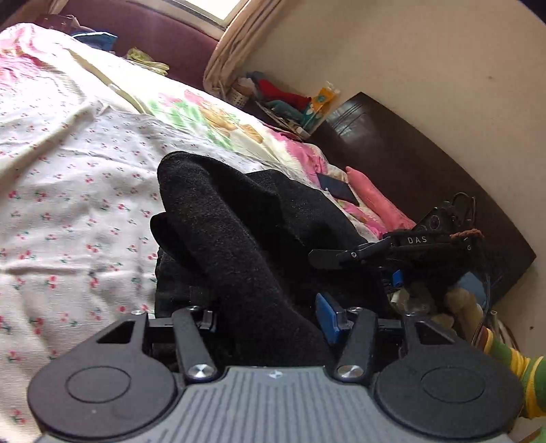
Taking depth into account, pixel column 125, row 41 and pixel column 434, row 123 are 219.1 cm apart.
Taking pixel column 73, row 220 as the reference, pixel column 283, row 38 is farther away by 159.5 cm.
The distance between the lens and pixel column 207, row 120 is 73.1 cm.
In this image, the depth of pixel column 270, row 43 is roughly 181.8 cm.
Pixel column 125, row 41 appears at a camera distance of 119.1 cm.
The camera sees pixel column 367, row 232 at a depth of 87.5 cm.
